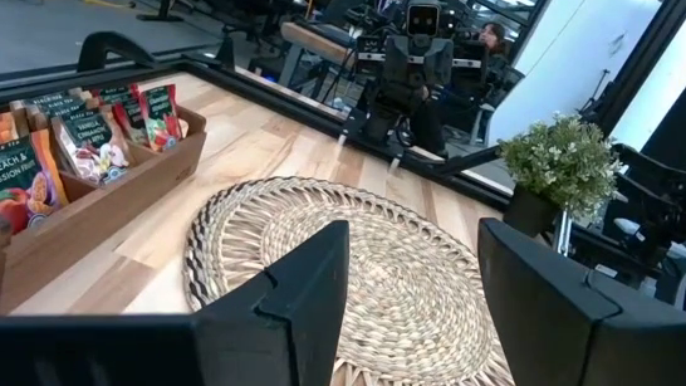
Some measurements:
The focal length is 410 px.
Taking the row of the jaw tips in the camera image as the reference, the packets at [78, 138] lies above it.
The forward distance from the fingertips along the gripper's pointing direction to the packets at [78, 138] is 7 in.
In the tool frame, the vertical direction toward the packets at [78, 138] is down.
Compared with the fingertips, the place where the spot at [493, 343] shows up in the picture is lower.
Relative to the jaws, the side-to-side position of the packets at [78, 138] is 9 in to the left.
